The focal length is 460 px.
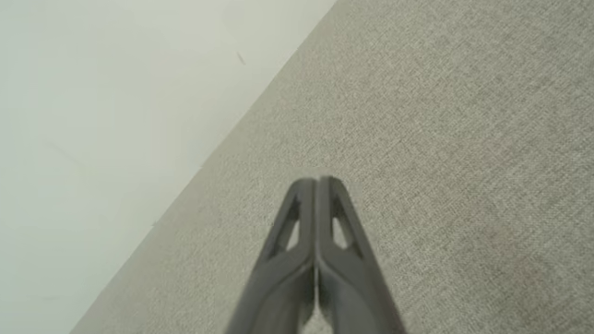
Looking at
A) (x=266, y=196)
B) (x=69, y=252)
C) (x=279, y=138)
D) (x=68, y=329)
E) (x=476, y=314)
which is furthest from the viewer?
(x=68, y=329)

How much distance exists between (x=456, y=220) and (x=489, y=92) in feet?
0.222

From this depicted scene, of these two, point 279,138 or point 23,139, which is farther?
point 23,139

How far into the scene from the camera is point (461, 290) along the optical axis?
6.76 inches

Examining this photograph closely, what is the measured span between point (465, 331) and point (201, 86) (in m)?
0.538

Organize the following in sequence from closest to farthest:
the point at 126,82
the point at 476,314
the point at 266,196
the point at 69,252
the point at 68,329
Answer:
the point at 476,314
the point at 266,196
the point at 126,82
the point at 69,252
the point at 68,329

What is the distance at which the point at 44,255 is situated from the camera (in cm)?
75.5

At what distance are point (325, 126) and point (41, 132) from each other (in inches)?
19.06

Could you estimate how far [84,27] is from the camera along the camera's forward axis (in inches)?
22.81

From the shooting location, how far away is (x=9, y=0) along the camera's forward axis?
554 mm

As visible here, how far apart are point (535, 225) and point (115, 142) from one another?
61.5 centimetres

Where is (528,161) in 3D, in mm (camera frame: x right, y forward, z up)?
(94, 175, 3)

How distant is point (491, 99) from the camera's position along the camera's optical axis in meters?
0.208

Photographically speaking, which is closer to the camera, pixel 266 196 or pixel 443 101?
pixel 443 101

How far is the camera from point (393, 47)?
0.316 m

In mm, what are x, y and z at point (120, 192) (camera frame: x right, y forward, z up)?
(-270, 709, -39)

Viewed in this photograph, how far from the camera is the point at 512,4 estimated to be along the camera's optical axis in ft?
0.755

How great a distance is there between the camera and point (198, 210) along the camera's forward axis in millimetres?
465

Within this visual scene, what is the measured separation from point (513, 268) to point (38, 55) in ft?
2.029

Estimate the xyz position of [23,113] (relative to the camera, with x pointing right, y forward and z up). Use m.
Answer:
(-0.365, 0.627, 0.072)

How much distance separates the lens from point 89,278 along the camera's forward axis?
2.593 ft

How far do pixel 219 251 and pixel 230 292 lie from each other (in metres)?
0.059
